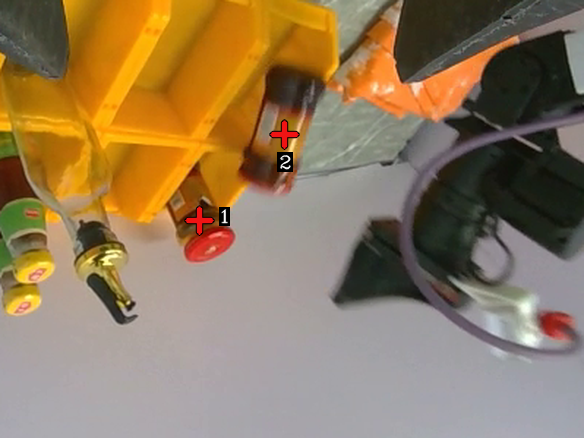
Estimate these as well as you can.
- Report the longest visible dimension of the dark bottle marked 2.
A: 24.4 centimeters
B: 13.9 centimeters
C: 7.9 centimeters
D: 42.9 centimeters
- B: 13.9 centimeters
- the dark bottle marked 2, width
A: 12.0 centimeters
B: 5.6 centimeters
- B: 5.6 centimeters
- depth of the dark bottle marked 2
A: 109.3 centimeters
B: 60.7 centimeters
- B: 60.7 centimeters
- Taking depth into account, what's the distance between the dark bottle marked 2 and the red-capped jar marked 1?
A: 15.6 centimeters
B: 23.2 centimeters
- A: 15.6 centimeters
